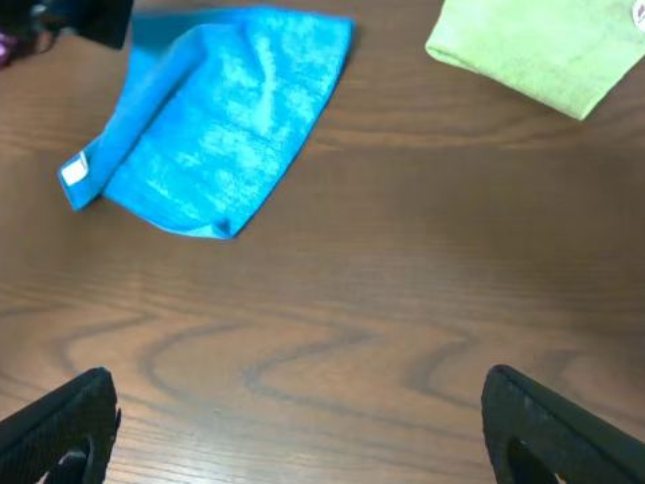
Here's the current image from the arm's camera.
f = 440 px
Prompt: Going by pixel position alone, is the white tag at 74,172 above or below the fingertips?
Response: above

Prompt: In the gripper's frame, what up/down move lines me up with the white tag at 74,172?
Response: down by 0.055 metres

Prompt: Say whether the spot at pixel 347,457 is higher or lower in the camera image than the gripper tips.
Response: lower

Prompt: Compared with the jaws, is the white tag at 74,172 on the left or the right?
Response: left

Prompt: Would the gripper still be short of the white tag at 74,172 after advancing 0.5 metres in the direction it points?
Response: no

